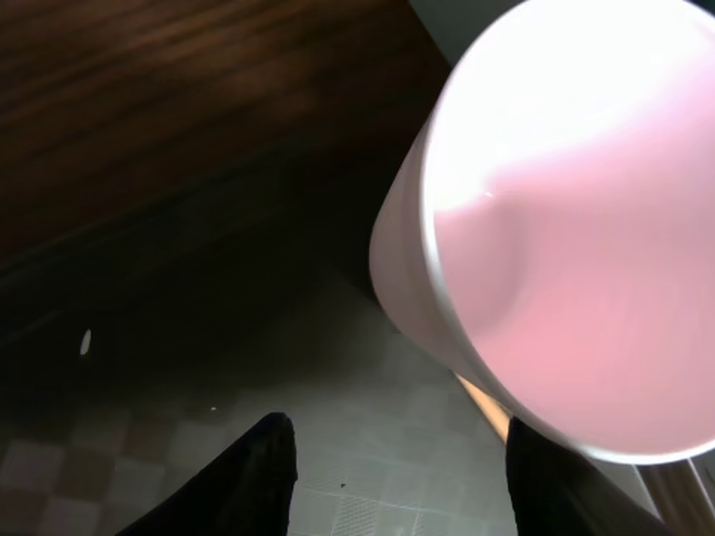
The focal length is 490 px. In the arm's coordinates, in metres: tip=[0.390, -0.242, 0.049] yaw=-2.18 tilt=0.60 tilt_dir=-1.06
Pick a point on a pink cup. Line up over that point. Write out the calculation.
Pink cup: pixel (684, 302)
Spot straight below the gripper: (352, 394)
Gap right in the image: about 0.054 m
Gap up in the image: about 0.028 m
Image right, in the arm's axes = (cos(yaw), sin(yaw)) = (cos(-2.18), sin(-2.18)) = (-0.572, -0.820)
Image up, in the arm's axes = (-sin(yaw), cos(yaw)) = (0.820, -0.572)
Move = gap right * image right + gap up * image up = 0.054 * (-0.572, -0.820) + 0.028 * (0.820, -0.572) = (-0.008, -0.060) m
Target = tip + move = (0.390, -0.242) + (-0.008, -0.060) = (0.382, -0.302) m
Length of the move = sqrt((-0.008)^2 + (-0.060)^2) = 0.061 m
Already lined up (within 0.02 m)? 0.061 >= 0.02, so no
